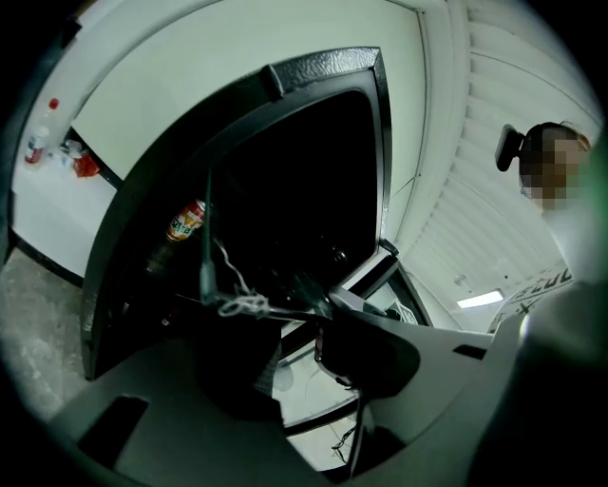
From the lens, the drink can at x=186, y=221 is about 24 centimetres away.
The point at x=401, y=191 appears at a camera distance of 145 centimetres.
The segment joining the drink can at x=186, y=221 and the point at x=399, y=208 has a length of 218 centimetres.
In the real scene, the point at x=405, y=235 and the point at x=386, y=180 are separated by 287 centimetres, point to point.
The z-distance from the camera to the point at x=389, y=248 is 31 centimetres.
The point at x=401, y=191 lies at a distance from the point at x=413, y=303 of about 162 centimetres.
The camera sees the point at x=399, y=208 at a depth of 174 centimetres.
